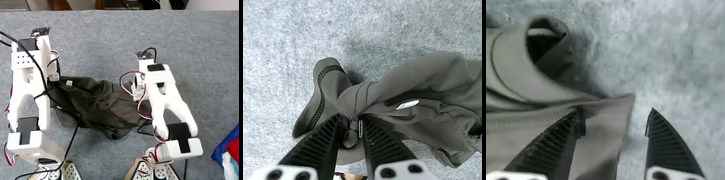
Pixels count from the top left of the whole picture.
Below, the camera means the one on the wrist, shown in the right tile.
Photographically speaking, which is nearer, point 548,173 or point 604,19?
point 548,173

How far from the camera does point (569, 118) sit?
0.402 ft

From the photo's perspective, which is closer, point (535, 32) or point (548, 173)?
point (548, 173)

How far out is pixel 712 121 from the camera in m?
0.153

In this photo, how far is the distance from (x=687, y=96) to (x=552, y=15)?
0.110 m

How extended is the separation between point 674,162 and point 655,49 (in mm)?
74

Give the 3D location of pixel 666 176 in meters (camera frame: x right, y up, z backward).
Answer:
(0.024, -0.034, -0.076)

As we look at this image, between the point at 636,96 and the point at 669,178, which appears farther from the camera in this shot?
the point at 636,96

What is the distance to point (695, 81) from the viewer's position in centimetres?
13.9

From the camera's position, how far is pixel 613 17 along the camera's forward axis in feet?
0.398

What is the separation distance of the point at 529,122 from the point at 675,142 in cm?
9.7

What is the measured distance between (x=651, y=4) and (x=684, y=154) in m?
0.086

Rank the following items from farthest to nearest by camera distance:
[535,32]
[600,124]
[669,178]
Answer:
[600,124] > [535,32] > [669,178]

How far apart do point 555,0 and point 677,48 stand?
8.4 centimetres

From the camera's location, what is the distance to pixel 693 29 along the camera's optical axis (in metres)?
0.124

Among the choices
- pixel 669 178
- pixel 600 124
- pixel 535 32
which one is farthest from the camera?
pixel 600 124

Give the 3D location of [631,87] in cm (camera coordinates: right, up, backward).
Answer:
(1.9, 0.2, -14.2)

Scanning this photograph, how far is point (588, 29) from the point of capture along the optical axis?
0.408 ft

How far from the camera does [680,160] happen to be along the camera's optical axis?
0.285ft

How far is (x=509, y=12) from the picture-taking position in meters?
0.119

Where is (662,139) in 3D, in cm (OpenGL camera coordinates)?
(3.0, -2.6, -10.1)

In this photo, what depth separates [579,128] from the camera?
0.125m

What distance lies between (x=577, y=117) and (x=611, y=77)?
3.8 cm
